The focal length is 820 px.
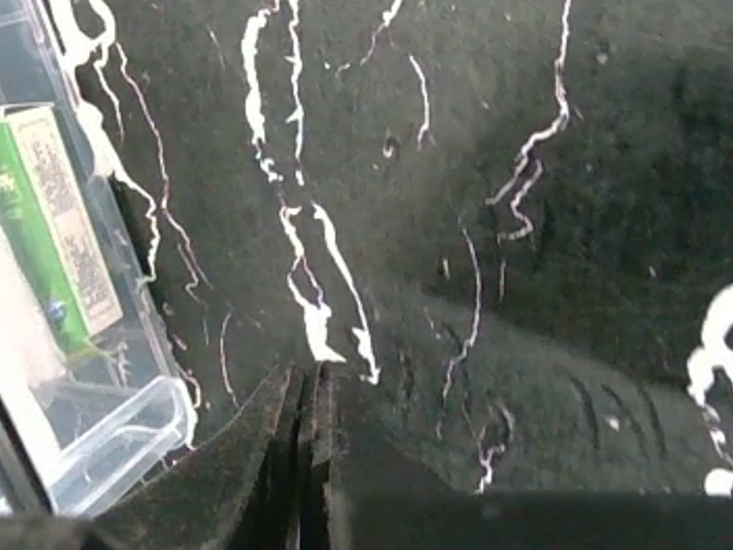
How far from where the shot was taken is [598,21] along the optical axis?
0.13 meters

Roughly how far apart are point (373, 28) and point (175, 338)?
0.11 meters

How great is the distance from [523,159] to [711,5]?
39 millimetres

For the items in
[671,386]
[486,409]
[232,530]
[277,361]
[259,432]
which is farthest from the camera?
[277,361]

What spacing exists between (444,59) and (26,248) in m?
0.11

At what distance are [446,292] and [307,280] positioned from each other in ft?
0.12

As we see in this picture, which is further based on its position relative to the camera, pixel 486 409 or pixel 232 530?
pixel 486 409

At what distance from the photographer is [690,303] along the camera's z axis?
142 mm

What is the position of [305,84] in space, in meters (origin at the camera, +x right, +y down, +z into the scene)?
(-0.012, -0.038, 0.162)

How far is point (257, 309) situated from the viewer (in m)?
0.20

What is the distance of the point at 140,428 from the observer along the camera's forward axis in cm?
21.6

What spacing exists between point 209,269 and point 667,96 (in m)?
0.12

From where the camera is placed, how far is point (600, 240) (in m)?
0.14

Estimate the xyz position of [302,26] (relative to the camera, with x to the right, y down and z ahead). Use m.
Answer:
(-0.012, -0.047, 0.156)

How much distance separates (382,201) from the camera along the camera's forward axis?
0.17m

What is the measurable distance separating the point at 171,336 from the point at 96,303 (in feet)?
0.08

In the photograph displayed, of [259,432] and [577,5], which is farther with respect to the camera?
[577,5]

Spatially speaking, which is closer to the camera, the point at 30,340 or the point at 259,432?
the point at 259,432

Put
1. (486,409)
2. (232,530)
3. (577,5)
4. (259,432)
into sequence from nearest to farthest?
(232,530), (259,432), (577,5), (486,409)

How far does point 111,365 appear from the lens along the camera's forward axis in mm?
209

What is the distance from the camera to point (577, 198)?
5.67 inches

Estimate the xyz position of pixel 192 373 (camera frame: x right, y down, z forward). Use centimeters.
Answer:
(-4.8, 2.7, 22.5)

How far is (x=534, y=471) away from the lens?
17.8cm
